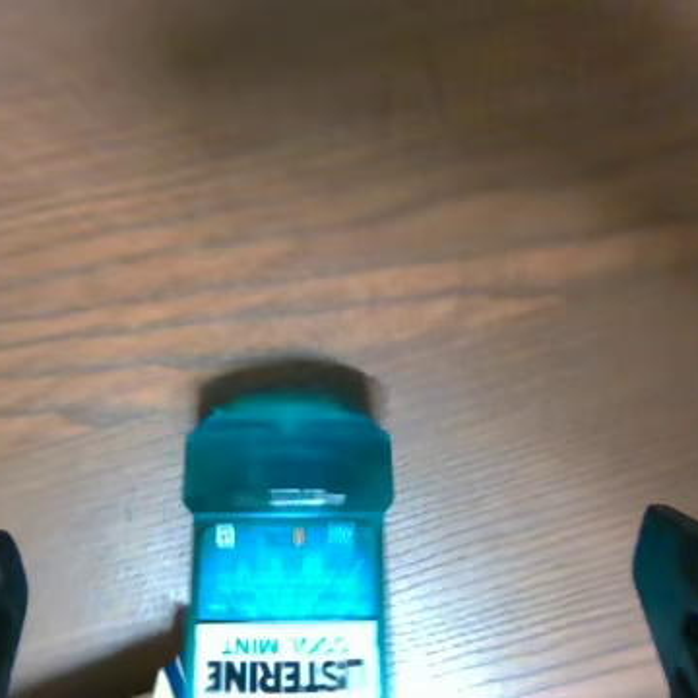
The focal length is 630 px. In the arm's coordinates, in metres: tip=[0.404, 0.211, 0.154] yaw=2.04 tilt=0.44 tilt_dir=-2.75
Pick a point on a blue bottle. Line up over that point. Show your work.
Blue bottle: at (289, 444)
Where the gripper would land: (299, 446)
Error right in the image ≈ -0.003 m
Error up in the image ≈ 0.000 m
Image right, in the arm's axes = (cos(yaw), sin(yaw)) = (cos(2.04), sin(2.04)) = (-0.452, 0.892)
Image up, in the arm's axes = (-sin(yaw), cos(yaw)) = (-0.892, -0.452)
Move = error right × image right + error up × image up = -0.003 × (-0.452, 0.892) + 0.000 × (-0.892, -0.452) = (0.001, -0.003) m
Goal = tip + move = (0.404, 0.211) + (0.001, -0.003) = (0.405, 0.208) m
Distance to move = √(0.001² + (-0.003)²) = 0.003 m
Already lined up (within 0.02 m)? 0.003 < 0.02, so yes
